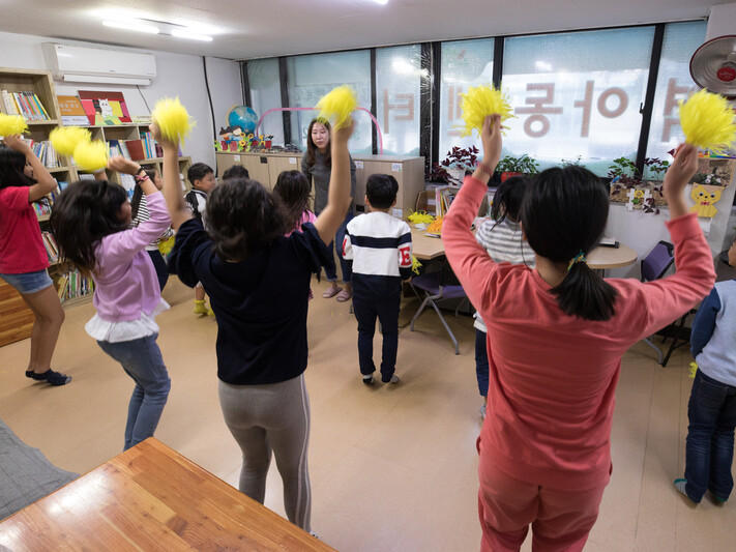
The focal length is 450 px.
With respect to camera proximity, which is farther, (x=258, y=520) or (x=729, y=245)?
(x=729, y=245)

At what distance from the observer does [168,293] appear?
15.9 feet

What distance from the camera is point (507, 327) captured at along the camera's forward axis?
3.33 feet

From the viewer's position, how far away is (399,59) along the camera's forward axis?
491 centimetres

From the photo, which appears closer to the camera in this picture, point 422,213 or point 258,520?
point 258,520

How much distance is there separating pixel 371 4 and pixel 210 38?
6.83 feet

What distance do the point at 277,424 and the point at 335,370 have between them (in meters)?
1.87

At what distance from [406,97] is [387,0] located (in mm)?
2003

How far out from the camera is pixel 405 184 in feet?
14.8

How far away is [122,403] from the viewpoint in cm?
296

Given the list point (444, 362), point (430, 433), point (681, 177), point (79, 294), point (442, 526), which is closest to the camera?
point (681, 177)

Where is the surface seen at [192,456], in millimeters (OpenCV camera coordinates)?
(-945, 968, 2447)

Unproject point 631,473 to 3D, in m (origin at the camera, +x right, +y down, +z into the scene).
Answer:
(1.34, 1.00, 2.24)

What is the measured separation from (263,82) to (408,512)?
5.65 metres

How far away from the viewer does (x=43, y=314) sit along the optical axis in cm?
308

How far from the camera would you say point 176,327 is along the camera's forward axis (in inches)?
159

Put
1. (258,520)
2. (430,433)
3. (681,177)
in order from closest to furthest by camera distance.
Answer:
(681,177), (258,520), (430,433)

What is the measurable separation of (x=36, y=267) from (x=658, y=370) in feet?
14.2

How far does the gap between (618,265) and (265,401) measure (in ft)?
9.09

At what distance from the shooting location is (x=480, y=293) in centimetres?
103

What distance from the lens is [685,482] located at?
6.88 feet

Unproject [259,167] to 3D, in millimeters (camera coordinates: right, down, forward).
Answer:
(-1291, -1295, 5395)

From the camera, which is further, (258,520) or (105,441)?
(105,441)
